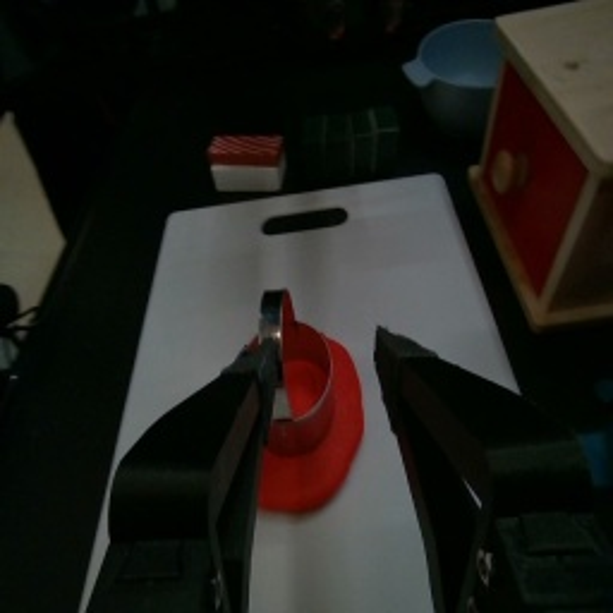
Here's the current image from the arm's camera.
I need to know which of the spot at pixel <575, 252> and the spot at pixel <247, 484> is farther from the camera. The spot at pixel <575, 252>.
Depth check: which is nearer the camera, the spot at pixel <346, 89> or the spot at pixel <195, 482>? The spot at pixel <195, 482>.
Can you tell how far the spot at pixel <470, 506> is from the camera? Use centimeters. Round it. 10cm.
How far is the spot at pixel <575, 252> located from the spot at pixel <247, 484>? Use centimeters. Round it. 23cm.
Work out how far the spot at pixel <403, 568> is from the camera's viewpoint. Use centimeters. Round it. 20cm.
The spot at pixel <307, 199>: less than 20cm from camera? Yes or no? No.
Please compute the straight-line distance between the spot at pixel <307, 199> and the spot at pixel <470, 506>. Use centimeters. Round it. 31cm.
